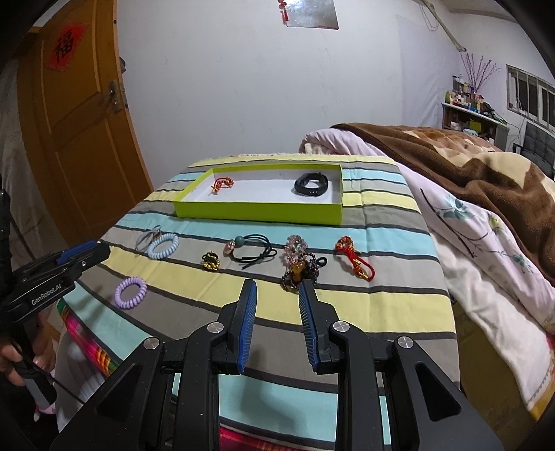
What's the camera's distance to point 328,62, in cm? I'd say 110.7 centimetres.
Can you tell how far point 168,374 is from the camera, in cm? It's roughly 6.1 centimetres from the lens.
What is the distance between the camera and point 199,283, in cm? 23.0 centimetres from the camera.
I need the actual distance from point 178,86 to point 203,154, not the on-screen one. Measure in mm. About 521 millimetres, straight-line.
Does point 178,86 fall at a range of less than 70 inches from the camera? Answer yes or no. Yes.
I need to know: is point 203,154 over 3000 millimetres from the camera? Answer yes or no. No.
